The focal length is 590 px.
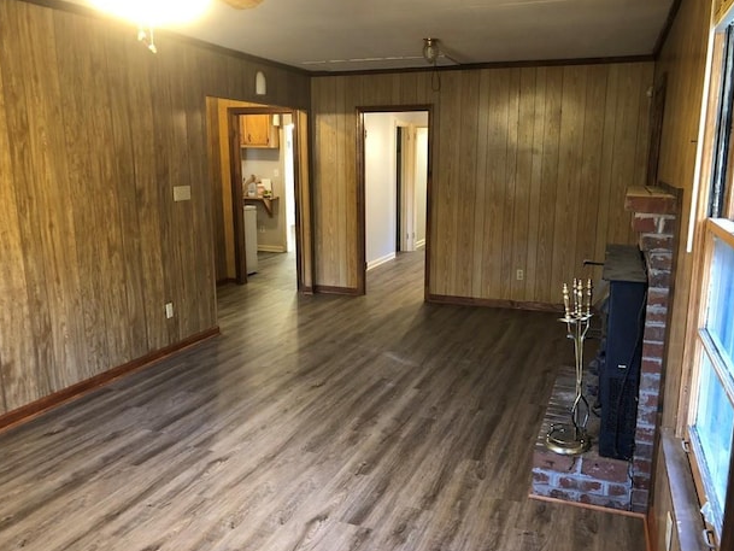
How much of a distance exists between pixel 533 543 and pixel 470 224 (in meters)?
4.04

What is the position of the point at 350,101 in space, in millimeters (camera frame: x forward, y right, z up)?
(6231, -178, 1830)

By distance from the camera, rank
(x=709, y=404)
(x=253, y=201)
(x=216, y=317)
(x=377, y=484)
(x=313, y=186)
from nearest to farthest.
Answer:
(x=709, y=404) → (x=377, y=484) → (x=216, y=317) → (x=313, y=186) → (x=253, y=201)

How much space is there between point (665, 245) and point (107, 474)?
270cm

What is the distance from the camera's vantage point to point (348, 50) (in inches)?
193

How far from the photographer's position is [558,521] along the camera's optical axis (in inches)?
97.5

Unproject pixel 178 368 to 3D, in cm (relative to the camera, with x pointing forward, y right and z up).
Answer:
(428, -136, -67)

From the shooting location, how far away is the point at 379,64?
562 centimetres

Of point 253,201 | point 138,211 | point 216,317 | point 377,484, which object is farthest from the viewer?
point 253,201

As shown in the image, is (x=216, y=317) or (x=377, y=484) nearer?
(x=377, y=484)

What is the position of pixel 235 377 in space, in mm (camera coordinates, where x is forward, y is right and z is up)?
(4099, -913, -712)

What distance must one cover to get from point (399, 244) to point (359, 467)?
22.7 ft

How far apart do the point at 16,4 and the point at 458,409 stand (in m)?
3.35

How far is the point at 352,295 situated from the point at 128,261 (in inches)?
115

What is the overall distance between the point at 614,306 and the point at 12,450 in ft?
9.96

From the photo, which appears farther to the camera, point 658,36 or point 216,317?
point 216,317

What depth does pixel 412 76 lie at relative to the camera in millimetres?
5943

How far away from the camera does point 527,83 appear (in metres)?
5.56

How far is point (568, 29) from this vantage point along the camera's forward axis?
13.5 ft

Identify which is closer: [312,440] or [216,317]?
[312,440]

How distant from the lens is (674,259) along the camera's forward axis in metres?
2.24

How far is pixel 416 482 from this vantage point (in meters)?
2.77

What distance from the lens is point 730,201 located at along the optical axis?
1594 mm
